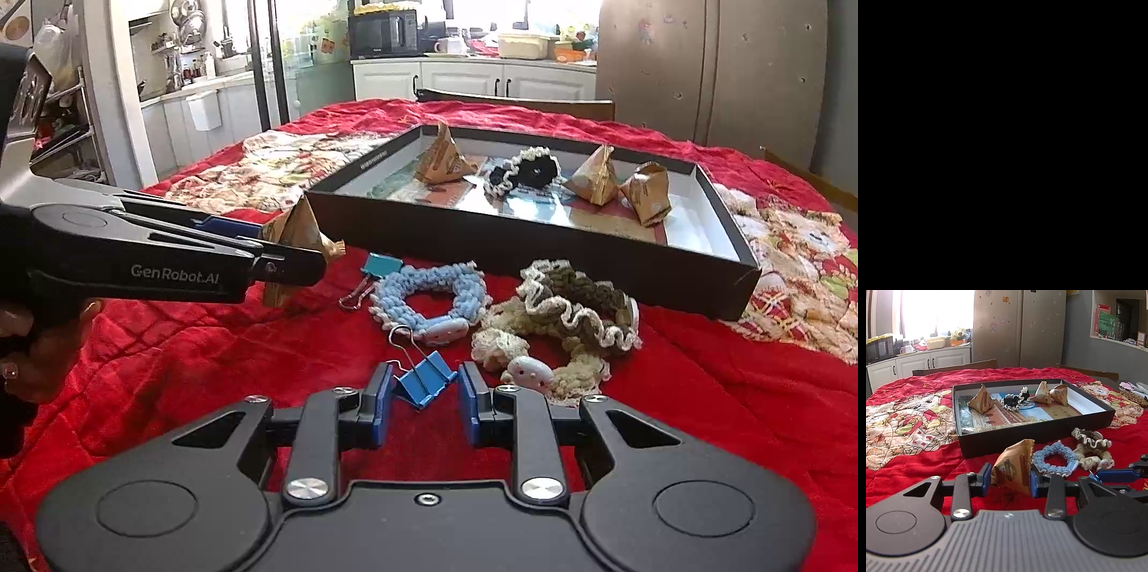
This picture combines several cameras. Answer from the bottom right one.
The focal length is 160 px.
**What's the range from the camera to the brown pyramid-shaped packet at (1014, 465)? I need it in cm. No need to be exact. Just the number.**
14

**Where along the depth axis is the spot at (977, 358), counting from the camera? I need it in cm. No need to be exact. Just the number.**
136

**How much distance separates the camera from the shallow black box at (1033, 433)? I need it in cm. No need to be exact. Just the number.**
24

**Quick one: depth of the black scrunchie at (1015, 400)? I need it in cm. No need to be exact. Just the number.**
35

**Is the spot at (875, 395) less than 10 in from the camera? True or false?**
false

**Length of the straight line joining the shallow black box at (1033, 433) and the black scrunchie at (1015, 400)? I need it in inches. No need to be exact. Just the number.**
5

